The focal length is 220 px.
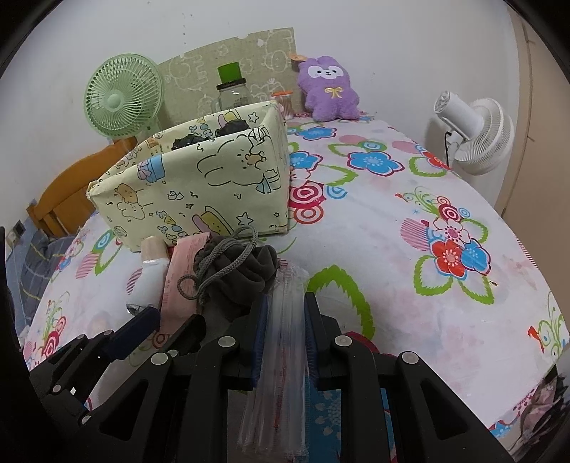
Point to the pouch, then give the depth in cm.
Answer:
[235,278], 13.0 cm

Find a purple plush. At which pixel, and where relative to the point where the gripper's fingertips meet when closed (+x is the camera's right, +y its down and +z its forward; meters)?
[330,89], offset (0.109, -0.400, 0.285)

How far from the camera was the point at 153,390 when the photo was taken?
47 mm

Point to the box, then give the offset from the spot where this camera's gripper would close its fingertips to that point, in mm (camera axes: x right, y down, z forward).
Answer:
(200, 185), offset (-65, -81, 27)

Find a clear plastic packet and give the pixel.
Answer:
(281, 356)

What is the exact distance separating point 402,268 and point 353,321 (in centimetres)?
5.8

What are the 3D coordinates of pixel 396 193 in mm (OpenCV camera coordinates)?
(125, -56, 215)

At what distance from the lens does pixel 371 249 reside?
0.167m

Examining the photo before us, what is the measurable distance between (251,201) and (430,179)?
0.738 ft

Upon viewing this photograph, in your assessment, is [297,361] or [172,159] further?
[172,159]

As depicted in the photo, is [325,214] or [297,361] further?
[325,214]

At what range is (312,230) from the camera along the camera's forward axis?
0.195 m

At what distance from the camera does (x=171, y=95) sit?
1.586 feet

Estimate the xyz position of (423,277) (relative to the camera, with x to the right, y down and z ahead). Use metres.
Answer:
(0.105, 0.025, 0.139)

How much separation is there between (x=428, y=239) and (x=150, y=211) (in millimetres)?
249

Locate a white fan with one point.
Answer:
(474, 139)

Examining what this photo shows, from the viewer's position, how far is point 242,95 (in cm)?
41.6

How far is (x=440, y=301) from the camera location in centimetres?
12.2

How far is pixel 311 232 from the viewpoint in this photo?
0.635 feet

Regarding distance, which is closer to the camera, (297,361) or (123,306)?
(297,361)

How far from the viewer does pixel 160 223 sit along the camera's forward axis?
0.598 ft

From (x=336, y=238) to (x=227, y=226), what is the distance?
94 millimetres
